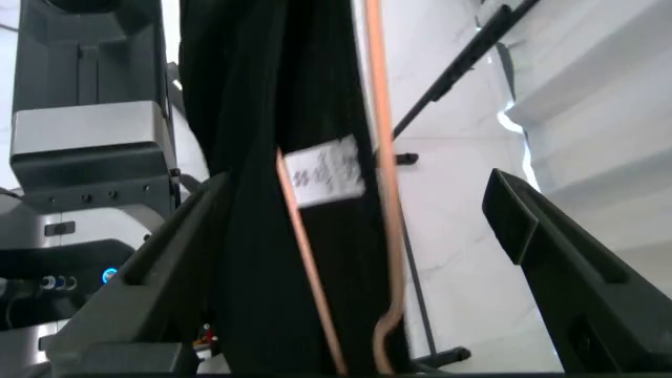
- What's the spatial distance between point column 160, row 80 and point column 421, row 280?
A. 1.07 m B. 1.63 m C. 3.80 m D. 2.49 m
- A
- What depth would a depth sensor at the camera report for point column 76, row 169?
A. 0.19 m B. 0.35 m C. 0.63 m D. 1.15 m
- B
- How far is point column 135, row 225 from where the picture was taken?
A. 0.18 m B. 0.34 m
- B
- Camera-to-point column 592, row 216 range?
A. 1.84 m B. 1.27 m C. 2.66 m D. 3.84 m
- B
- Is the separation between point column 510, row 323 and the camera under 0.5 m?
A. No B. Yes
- A
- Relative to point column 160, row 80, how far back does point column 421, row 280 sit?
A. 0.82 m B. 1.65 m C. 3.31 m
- A
